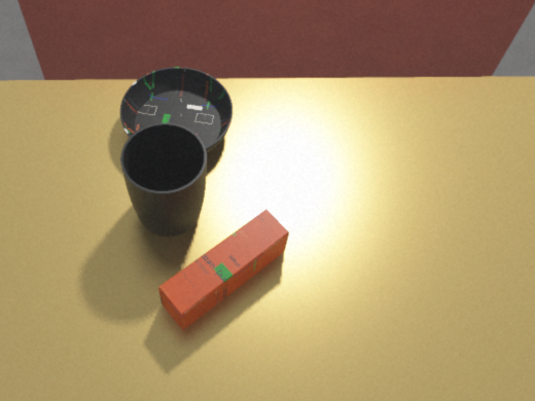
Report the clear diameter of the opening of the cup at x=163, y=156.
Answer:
about 6.4 cm
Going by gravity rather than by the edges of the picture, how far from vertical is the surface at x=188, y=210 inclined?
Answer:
about 3°
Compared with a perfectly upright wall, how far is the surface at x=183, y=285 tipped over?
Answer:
about 90°
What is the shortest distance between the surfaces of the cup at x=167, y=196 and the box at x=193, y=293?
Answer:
about 3.6 cm
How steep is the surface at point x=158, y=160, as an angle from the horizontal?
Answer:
about 86°
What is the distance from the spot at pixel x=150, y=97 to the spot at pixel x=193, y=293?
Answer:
about 22.8 cm
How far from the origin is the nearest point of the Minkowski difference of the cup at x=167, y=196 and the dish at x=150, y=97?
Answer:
about 0.6 cm
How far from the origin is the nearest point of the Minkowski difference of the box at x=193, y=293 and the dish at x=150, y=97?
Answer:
about 8.4 cm
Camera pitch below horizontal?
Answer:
about 59°
